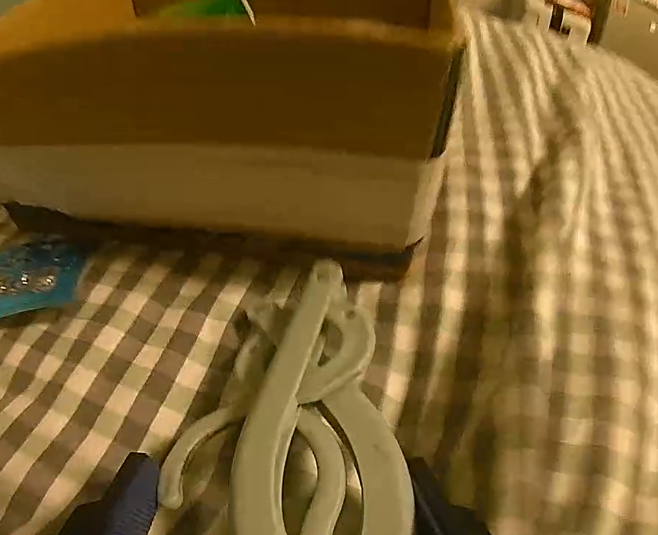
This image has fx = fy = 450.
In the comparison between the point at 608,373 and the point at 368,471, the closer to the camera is the point at 368,471.
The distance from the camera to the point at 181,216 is 19 centimeters.
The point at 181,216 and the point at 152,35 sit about 9 centimeters from each other.
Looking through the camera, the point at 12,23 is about 18 centimeters away.
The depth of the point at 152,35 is 13 centimeters.
